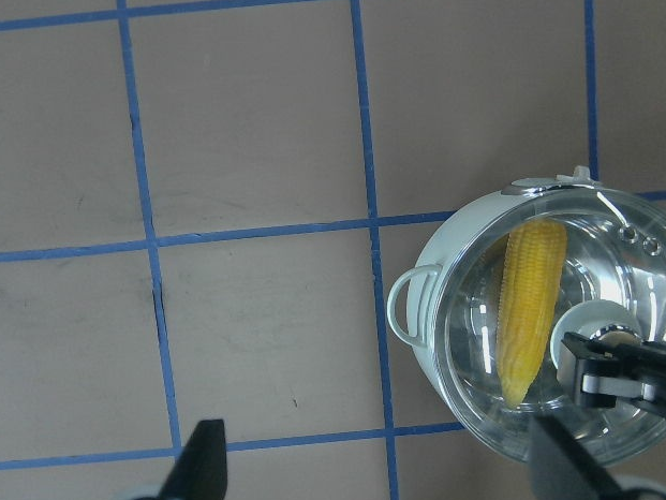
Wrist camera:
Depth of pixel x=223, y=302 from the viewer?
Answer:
Approx. 54.2 cm
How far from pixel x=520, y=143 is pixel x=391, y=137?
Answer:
Approx. 13.7 cm
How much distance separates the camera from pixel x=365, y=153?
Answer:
Approx. 52.6 cm
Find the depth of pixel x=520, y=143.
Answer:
Approx. 52.6 cm
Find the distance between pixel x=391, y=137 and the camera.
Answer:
Approx. 52.4 cm
